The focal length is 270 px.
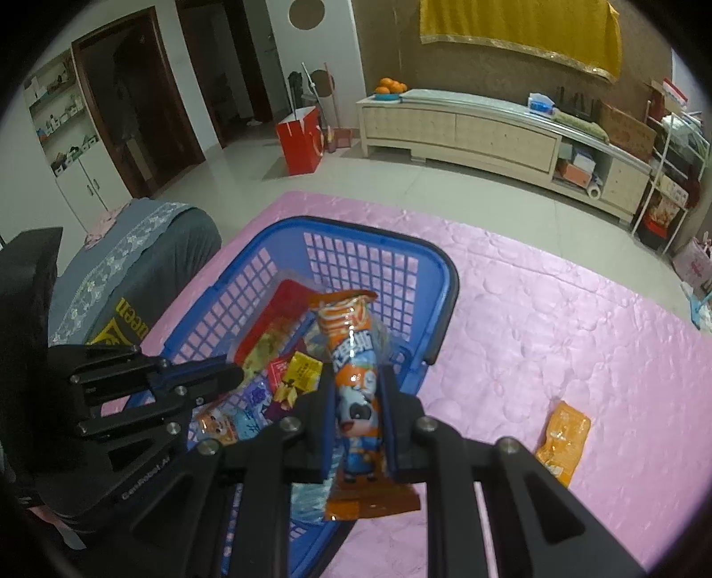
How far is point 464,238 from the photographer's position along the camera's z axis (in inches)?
14.64

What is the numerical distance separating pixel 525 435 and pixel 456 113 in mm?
1410

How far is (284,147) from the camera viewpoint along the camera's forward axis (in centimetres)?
133.7

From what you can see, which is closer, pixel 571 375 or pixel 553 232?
pixel 571 375

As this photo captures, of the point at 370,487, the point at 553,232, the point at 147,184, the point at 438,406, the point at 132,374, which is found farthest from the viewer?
the point at 147,184

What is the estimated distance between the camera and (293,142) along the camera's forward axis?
1.317m

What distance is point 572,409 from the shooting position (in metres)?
0.198

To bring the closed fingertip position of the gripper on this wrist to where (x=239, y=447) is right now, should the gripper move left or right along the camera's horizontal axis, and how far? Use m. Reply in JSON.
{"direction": "left", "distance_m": 0.037}

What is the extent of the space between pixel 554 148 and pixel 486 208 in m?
0.541

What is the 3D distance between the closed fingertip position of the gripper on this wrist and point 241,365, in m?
0.081

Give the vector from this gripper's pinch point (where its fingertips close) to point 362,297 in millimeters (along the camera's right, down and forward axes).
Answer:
(2, -38, 2)

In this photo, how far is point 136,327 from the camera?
1.642 ft

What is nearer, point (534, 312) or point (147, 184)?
point (534, 312)

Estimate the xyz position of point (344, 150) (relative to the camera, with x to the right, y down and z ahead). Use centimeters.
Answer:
(-8.4, -102.0, 164.1)

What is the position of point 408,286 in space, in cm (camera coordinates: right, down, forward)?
(4.3, -1.3, 22.4)

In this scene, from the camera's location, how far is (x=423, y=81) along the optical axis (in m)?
1.250

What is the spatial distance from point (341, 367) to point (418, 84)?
6.129ft

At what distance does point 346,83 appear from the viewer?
1.430 meters

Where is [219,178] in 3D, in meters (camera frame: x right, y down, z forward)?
(-1.069, -0.964, 1.778)

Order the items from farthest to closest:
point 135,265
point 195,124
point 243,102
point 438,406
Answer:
point 243,102, point 195,124, point 135,265, point 438,406

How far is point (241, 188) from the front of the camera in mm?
1555

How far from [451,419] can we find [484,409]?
0.036 m

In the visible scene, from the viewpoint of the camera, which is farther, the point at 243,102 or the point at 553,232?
the point at 243,102

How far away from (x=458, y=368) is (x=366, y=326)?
0.595 ft

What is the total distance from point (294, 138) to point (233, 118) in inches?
109.80

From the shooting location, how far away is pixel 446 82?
3.905 feet

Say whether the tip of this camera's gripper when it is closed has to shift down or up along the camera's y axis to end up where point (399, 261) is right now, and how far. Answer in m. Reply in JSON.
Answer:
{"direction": "up", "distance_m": 0.068}
